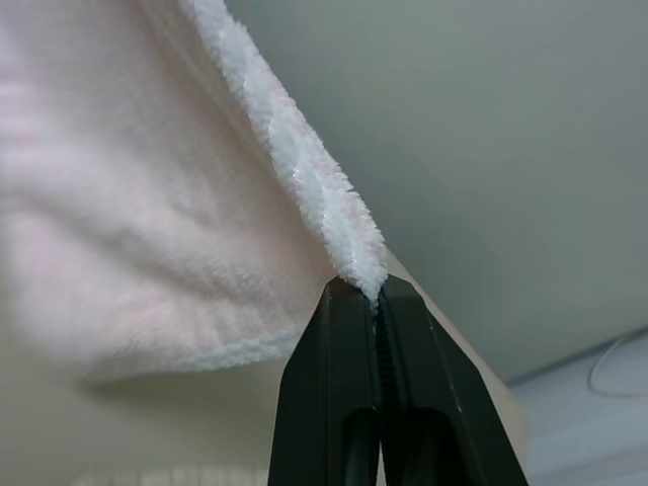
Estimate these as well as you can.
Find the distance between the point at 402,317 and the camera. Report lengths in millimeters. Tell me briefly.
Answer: From the viewpoint of this photo, the point at 402,317 is 73 millimeters away.
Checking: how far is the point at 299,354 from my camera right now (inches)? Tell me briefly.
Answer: The point at 299,354 sits 2.8 inches from the camera.
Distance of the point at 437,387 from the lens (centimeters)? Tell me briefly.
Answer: The distance between the lens and the point at 437,387 is 6.2 centimeters.
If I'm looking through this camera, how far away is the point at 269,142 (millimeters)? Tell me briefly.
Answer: From the viewpoint of this photo, the point at 269,142 is 84 millimeters away.
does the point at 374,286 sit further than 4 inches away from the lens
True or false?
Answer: false
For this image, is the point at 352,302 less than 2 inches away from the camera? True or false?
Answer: false
